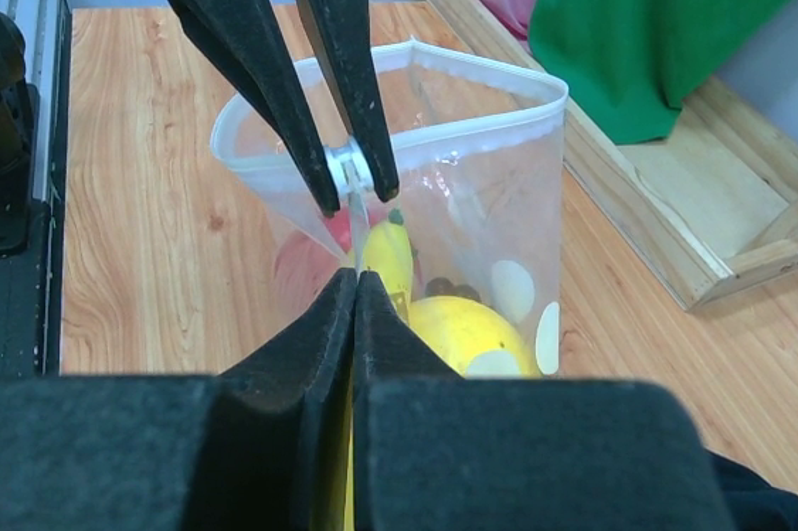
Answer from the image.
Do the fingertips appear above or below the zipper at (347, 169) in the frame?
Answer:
below
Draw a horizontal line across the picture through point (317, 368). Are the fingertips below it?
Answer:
no
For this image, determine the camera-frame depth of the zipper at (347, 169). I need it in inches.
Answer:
roughly 5.4 in
